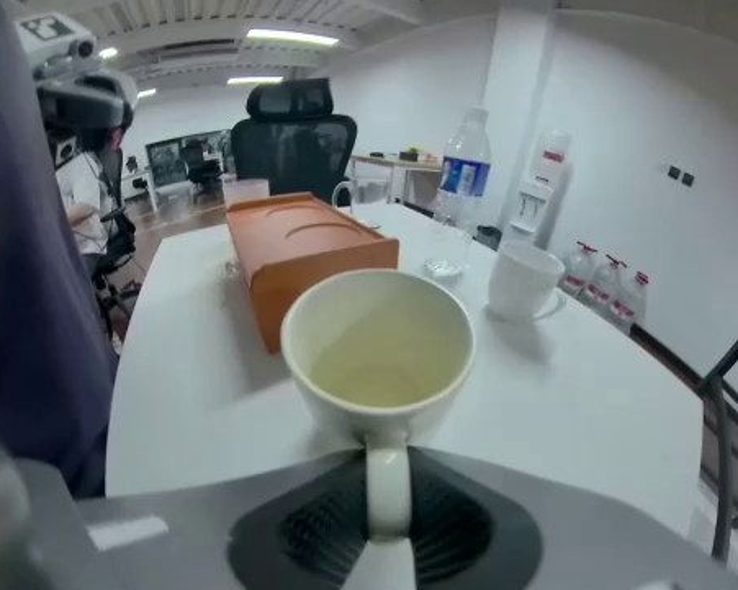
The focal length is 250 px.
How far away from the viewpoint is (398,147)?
3.518 metres

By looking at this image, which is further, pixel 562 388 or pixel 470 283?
pixel 470 283

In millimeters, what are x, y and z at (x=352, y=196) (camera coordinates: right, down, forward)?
(-34, -196, 486)

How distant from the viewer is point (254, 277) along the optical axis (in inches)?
7.12

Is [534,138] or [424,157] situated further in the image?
[424,157]

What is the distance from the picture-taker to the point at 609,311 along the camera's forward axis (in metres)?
1.535

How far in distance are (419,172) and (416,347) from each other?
3876 mm

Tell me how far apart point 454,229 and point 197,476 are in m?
0.386

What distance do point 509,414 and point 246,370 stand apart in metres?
0.233

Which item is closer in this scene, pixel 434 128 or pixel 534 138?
pixel 534 138

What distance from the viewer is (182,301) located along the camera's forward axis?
0.931 ft

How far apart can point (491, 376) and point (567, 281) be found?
223.8 cm

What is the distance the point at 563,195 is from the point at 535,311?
247.7 centimetres

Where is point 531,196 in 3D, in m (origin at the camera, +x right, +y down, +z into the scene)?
(1.366, -0.885, 1.831)

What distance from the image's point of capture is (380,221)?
1.694ft

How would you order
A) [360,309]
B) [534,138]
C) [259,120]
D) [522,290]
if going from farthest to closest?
1. [534,138]
2. [259,120]
3. [522,290]
4. [360,309]

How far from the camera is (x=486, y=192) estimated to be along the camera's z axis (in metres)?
2.367

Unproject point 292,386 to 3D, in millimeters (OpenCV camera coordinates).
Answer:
(-64, 74, 191)

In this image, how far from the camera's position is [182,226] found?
297.6cm

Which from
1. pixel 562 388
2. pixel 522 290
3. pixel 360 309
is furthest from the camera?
pixel 522 290

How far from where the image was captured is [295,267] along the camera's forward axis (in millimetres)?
196

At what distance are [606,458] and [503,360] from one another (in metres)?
0.136

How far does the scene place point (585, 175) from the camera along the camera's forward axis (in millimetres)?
1651
